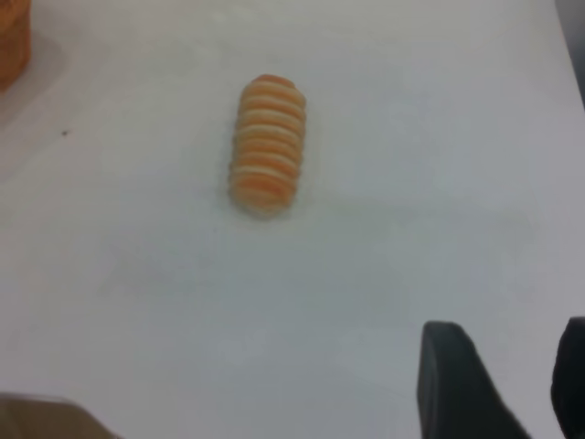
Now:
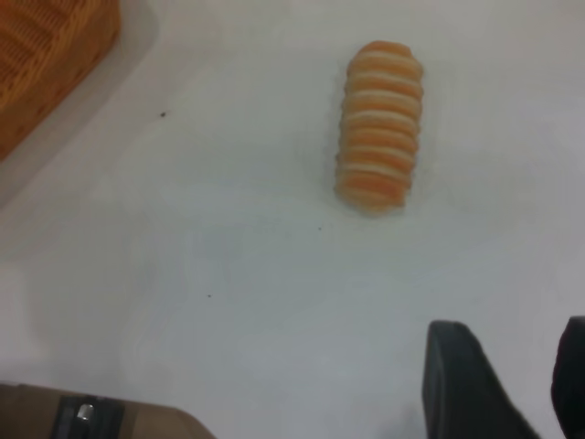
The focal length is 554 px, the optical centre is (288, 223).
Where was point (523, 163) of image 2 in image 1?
[391, 178]
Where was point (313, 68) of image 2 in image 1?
[211, 98]
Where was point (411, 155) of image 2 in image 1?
[296, 165]
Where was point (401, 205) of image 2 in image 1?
[288, 207]
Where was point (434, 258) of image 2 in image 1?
[318, 255]
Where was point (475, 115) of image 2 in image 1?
[351, 141]
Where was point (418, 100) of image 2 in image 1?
[302, 122]
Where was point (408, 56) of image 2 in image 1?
[292, 87]
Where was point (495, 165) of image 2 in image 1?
[368, 179]
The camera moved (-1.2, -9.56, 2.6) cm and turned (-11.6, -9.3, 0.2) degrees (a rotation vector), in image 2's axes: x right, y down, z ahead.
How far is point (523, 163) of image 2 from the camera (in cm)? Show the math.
Match in image 1: (391, 178)
Lens distortion: small
Corrected for the turn = (391, 178) rotated by (11.6, 9.3, -0.2) degrees = (494, 56)
Parallax in y = 56 - 163 = -107 px
Pixels from centre = 56 - 223 = -167 px
Depth = (focal length · move down - pixels from centre · move ahead) / parallax = (554 · (-9.56) - (-167) · 2.6) / (-107) = (-5296.24 - (-434.2)) / (-107) = -4862.04 / (-107) = 45.4 cm
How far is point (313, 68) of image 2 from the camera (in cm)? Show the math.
Match in image 1: (211, 98)
Lens distortion: small
Corrected for the turn = (211, 98) rotated by (11.6, 9.3, -0.2) degrees = (299, -25)
Parallax in y = -25 - 68 = -93 px
Pixels from centre = -25 - 223 = -248 px
Depth = (focal length · move down - pixels from centre · move ahead) / parallax = (554 · (-9.56) - (-248) · 2.6) / (-93) = (-5296.24 - (-644.8)) / (-93) = -4651.44 / (-93) = 50.0 cm
